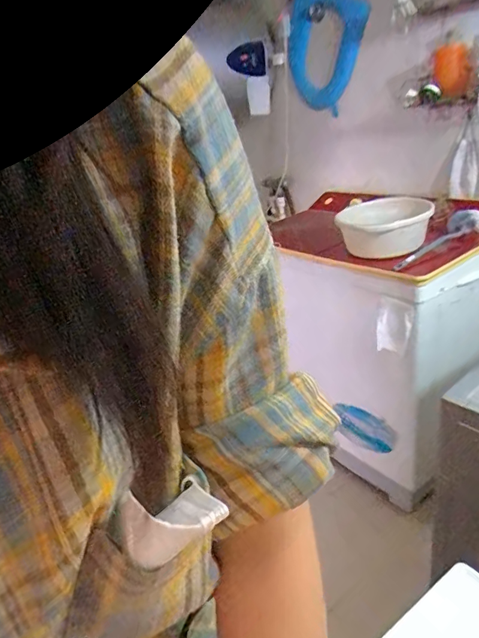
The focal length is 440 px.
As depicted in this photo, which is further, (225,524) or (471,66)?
(471,66)

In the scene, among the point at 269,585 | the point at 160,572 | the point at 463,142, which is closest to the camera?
the point at 160,572

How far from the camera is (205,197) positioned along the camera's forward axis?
20.0 centimetres

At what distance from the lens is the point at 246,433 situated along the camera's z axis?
0.787 feet

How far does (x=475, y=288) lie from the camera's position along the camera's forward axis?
3.854 ft

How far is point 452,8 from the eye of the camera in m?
1.06

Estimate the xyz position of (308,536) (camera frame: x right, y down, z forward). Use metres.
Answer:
(0.044, 0.138, 0.277)

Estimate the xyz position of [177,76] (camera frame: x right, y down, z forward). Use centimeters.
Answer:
(-2.6, -10.1, 18.6)

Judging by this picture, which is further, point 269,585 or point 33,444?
point 269,585

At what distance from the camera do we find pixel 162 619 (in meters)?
0.23

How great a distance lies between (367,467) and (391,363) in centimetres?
49.2

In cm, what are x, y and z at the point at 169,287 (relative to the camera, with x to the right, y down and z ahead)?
(-3.1, -1.4, 19.8)

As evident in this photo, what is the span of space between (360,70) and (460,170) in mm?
465

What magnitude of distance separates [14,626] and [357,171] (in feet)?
5.06

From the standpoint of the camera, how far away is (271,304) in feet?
0.79

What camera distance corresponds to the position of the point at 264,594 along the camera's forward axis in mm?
271

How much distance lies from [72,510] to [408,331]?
104.6cm

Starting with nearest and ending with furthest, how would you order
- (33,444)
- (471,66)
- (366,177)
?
(33,444)
(471,66)
(366,177)

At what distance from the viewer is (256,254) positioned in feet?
0.75

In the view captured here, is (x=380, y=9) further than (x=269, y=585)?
Yes

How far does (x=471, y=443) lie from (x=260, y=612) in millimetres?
496

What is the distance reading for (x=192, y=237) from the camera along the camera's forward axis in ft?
0.67

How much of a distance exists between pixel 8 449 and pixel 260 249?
0.14 m
